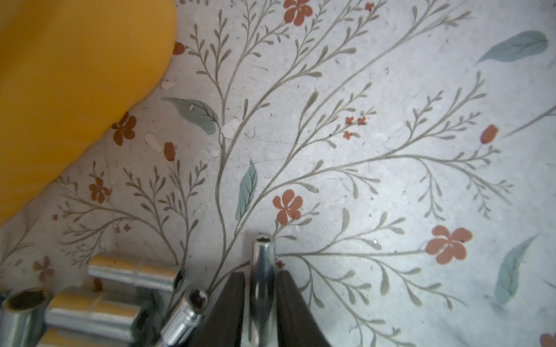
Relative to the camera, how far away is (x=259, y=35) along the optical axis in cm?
9.6

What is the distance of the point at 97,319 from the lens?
0.094 meters

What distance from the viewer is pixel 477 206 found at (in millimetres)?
89

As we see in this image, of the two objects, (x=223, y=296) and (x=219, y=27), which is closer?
(x=223, y=296)

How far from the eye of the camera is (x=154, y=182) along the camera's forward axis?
0.103 meters

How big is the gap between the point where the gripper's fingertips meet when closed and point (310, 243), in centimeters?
2.8

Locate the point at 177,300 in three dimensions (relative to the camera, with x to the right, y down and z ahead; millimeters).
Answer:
(-43, 60, 96)

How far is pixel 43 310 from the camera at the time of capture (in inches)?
4.22

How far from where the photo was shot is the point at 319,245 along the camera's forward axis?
9.7 cm

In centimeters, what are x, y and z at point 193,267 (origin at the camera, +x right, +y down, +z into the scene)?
(-3.7, 4.7, 10.2)

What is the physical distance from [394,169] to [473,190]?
0.036m

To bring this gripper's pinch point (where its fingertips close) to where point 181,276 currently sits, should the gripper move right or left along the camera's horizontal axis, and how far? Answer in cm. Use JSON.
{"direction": "left", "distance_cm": 4.3}

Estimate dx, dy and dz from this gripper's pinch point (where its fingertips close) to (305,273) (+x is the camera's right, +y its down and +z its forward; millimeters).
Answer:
(20, -3, 2)

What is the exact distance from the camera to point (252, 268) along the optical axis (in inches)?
3.48

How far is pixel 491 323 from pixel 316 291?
83mm

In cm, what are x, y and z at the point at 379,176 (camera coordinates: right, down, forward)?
(5.5, 0.2, 9.3)

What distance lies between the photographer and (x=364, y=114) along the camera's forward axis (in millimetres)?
93

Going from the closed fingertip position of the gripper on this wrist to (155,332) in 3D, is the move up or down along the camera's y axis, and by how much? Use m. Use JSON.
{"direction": "down", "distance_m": 0.033}

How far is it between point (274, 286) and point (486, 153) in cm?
11.2

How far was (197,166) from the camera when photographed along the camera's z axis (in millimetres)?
101

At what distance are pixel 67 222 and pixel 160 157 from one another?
6.7cm

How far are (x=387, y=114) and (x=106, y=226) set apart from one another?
156 millimetres

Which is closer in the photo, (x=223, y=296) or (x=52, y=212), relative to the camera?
(x=223, y=296)

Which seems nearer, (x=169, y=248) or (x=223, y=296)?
(x=223, y=296)
